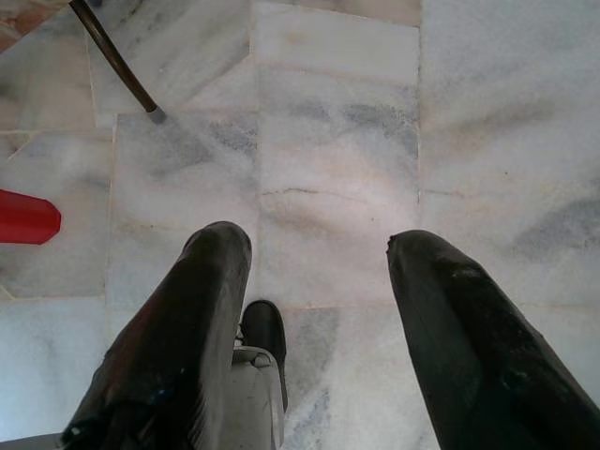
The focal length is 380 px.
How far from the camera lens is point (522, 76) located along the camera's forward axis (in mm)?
679

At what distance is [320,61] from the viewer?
2.268 ft

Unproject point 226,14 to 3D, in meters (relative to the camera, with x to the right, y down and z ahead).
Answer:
(-0.136, -0.391, 0.706)

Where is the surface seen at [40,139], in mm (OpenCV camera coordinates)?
(-483, -156, 705)

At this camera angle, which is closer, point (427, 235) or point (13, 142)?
point (427, 235)

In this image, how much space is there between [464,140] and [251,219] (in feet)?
1.331

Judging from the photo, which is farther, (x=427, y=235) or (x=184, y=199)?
(x=184, y=199)

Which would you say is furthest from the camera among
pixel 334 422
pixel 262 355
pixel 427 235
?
pixel 334 422

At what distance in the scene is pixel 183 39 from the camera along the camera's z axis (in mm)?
707

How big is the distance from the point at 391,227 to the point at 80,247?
558 mm

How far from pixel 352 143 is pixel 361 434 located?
500 millimetres

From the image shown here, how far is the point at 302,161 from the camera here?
2.224ft

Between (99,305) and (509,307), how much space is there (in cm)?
73.0

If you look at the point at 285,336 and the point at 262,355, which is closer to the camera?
the point at 262,355

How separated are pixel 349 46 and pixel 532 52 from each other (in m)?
0.333

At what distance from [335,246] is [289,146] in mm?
196

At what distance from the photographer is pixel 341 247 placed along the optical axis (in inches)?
26.05

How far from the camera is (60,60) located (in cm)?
71.6

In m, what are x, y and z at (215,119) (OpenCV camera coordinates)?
(-0.153, -0.188, 0.691)

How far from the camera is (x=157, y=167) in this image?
688 millimetres

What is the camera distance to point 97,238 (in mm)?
680

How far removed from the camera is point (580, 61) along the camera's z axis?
2.222ft

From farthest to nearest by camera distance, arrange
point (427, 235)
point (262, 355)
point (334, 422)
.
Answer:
point (334, 422), point (262, 355), point (427, 235)
